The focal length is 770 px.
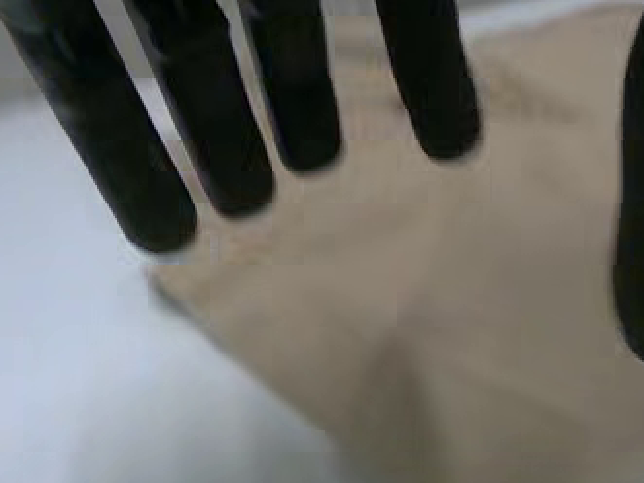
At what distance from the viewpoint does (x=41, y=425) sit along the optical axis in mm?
408

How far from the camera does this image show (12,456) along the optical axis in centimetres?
39.3

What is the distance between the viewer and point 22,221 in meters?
0.571

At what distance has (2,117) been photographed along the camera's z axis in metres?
0.737

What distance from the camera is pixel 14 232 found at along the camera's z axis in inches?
22.02
